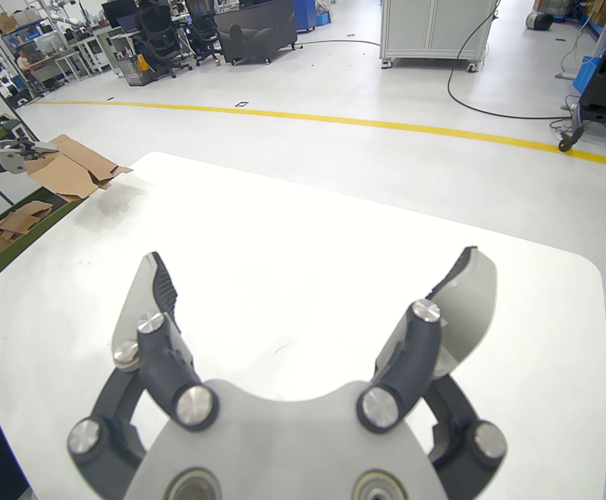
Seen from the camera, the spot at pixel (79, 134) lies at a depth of 2.21 meters.
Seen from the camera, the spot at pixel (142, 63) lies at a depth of 2.76 meters.
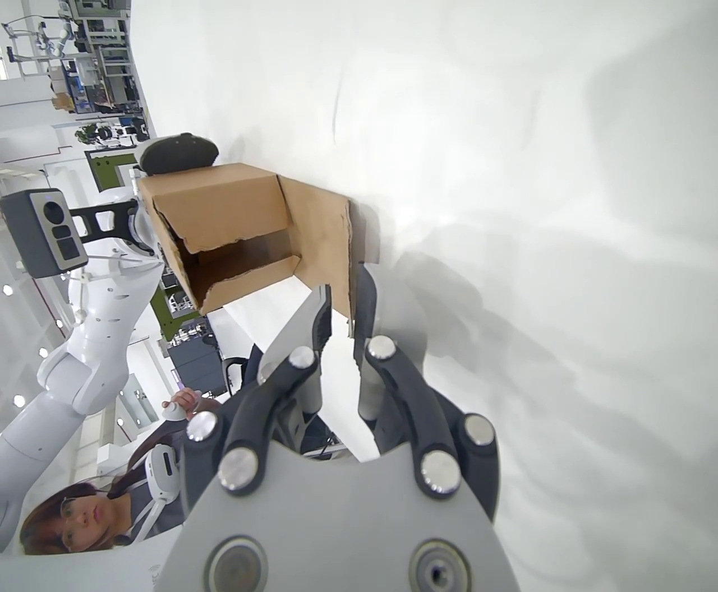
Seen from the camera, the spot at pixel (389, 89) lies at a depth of 0.09 meters.
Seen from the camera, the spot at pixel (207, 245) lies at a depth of 0.16 meters.
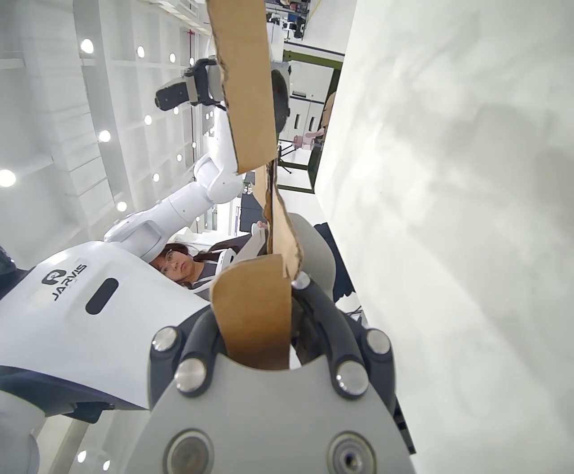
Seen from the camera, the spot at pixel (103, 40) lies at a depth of 3.60 meters.
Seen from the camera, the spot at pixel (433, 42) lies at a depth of 0.24 meters.
